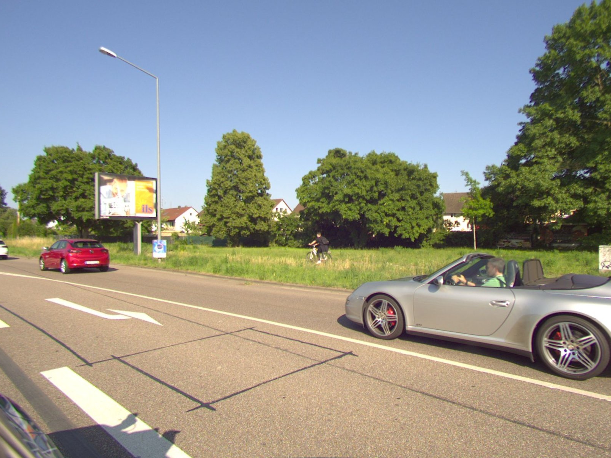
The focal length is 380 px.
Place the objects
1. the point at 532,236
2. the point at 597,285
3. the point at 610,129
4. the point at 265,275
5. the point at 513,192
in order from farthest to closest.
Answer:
the point at 532,236 > the point at 513,192 > the point at 610,129 > the point at 265,275 > the point at 597,285

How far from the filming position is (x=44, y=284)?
42.1 ft

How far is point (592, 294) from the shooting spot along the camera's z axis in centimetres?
395

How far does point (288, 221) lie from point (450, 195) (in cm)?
4195

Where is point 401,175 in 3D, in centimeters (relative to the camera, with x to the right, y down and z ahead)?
(952, -516, 3739)

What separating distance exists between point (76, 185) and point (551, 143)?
189 ft

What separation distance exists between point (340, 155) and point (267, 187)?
1230 cm

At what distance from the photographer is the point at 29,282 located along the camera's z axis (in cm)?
1338

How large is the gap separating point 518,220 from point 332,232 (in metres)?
22.9

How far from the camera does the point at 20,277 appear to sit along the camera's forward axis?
15.3 meters

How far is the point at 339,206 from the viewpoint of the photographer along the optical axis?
117 ft

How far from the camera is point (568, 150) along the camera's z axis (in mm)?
31309

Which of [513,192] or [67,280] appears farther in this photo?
[513,192]

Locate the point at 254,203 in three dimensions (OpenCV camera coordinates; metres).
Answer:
(-6.43, -3.14, 48.56)

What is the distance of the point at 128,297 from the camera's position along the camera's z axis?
9652 mm

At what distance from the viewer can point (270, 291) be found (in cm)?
1109

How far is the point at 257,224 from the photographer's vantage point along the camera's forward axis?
48.5m

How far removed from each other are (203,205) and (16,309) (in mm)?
41359

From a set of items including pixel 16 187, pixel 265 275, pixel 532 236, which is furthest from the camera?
pixel 16 187

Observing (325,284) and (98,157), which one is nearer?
(325,284)

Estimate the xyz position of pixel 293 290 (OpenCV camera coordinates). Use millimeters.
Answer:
(-333, 1781, 11375)

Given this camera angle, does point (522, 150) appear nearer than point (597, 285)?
No

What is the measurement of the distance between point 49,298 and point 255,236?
142 ft
